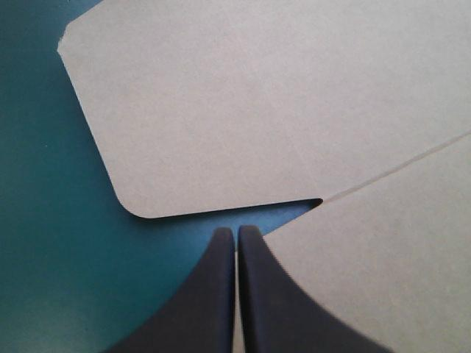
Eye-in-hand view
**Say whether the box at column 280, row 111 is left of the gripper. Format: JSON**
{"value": false}

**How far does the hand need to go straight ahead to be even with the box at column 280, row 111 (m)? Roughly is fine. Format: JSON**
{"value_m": 0.12}

